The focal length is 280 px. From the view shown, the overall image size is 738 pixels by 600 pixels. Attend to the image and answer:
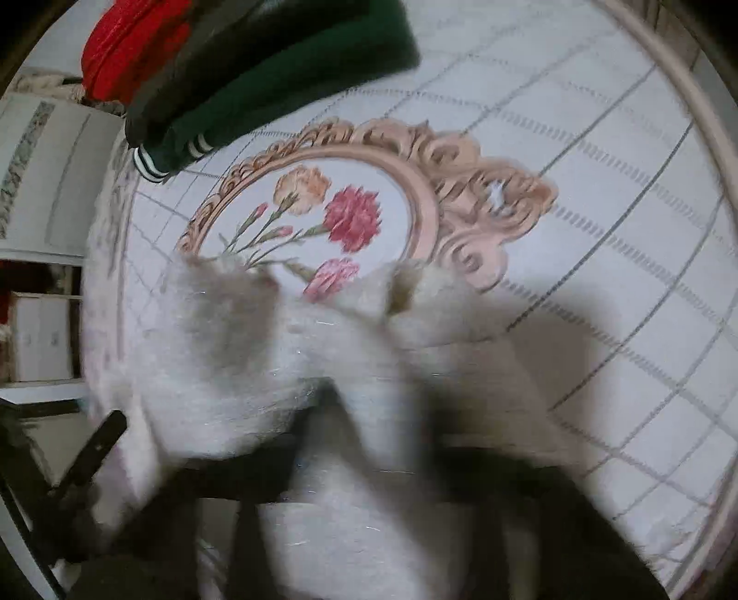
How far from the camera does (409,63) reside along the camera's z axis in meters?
0.226
